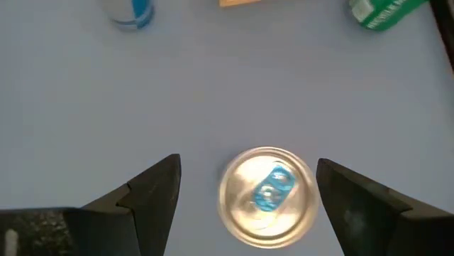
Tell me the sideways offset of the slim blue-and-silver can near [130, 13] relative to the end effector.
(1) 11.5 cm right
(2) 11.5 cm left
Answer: (2) 11.5 cm left
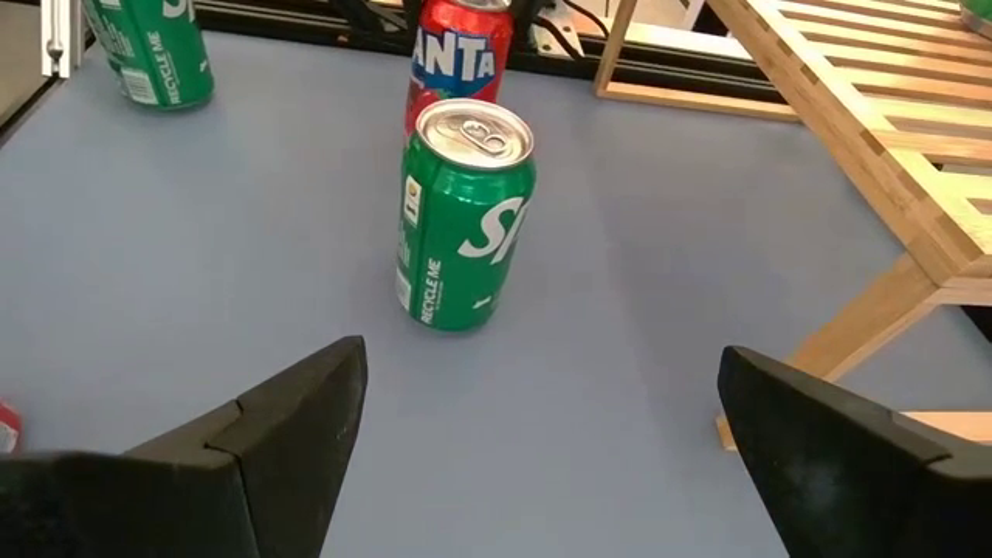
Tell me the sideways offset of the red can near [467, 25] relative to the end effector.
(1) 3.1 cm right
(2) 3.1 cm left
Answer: (2) 3.1 cm left
